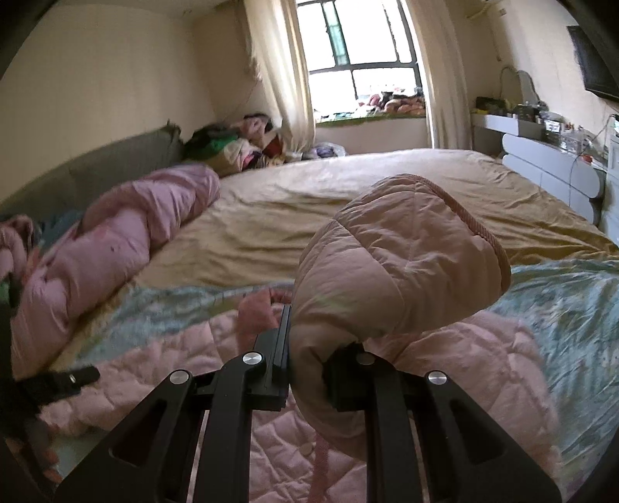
Estimate the distance between the camera and pixel (378, 105).
Answer:
About 2.17 m
What's the spatial distance between pixel (380, 140) and pixel (405, 84)?
Answer:
About 0.93 m
How far does the camera sit from pixel (423, 130)?
Answer:
About 2.06 m
What's the distance from my viewpoint to pixel (380, 159)?
Answer:
About 1.14 m
Depth to pixel (380, 140), please.
Answer:
About 2.24 m
Range to pixel (405, 84)?
Answer:
About 2.15 m
Give me the range from the camera to pixel (171, 104).
Answer:
About 1.66 m
Give me the depth of pixel (317, 384).
Answer:
About 0.07 m
